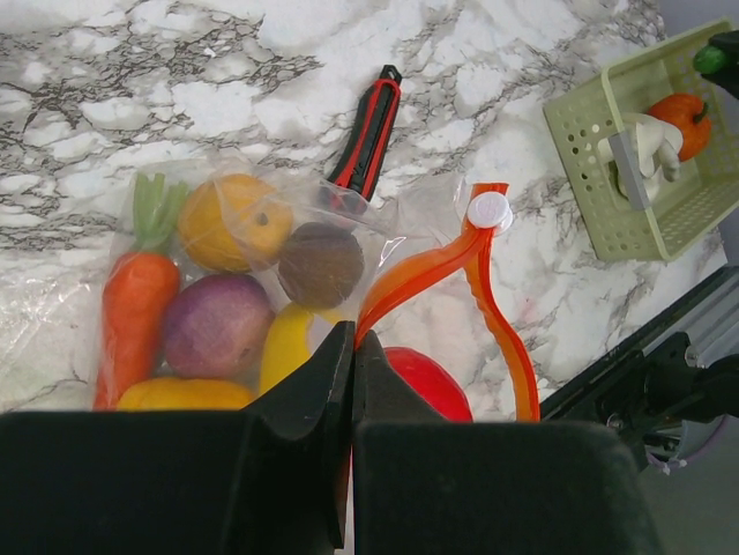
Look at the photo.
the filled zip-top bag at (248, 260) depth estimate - 29 centimeters
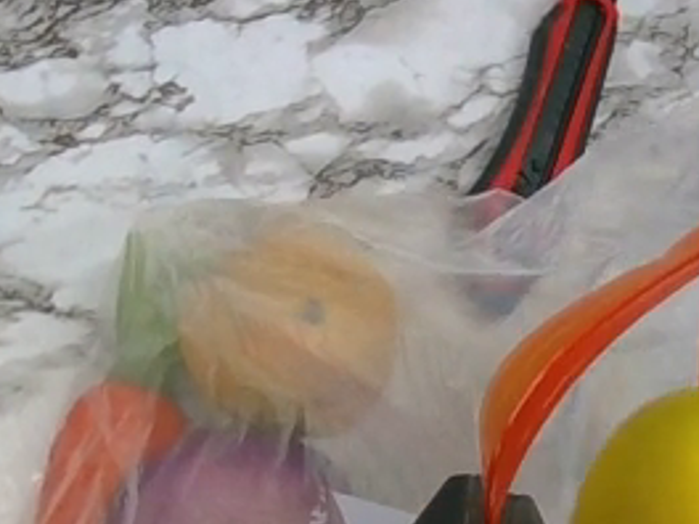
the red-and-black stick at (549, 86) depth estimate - 42 centimeters
